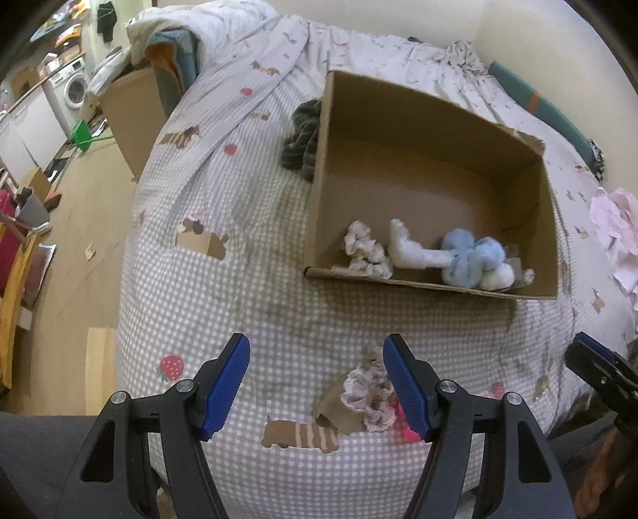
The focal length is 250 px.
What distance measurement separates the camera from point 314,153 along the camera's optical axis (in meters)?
0.278

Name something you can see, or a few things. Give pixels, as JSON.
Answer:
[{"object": "wooden floor", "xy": [75, 223]}, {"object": "washing machine", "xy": [75, 86]}]

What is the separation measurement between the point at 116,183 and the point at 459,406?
4.762 feet

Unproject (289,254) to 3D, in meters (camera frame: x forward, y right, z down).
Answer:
(0.247, -0.027, -0.017)

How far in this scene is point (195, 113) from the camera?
32.3 centimetres

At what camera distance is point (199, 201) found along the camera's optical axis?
0.263 metres

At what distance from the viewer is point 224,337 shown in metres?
0.203

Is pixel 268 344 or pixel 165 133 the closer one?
pixel 268 344

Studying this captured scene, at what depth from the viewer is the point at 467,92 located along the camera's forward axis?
24.21 inches

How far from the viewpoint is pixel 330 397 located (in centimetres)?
18.7

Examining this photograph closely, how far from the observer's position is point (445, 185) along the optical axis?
275mm

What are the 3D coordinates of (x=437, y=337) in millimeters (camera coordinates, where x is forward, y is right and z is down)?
(215, 119, 64)

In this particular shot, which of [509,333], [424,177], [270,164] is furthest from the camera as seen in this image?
[270,164]

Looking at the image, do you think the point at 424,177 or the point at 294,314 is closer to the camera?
the point at 294,314

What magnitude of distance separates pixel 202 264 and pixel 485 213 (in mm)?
359

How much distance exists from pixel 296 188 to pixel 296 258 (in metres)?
0.097

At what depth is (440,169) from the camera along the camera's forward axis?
0.276 m

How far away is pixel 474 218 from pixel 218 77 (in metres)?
0.526
